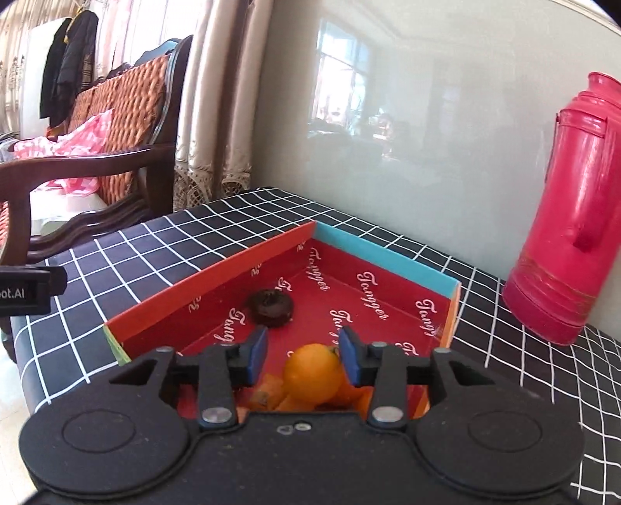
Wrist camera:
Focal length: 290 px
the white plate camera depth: white plate not found
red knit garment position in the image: not in the image
3D dist pixel (x=483, y=112) to pixel (x=470, y=62): 9.0 cm
red box (x, y): (x=217, y=280)
pixel of the dark round fruit: (x=271, y=307)
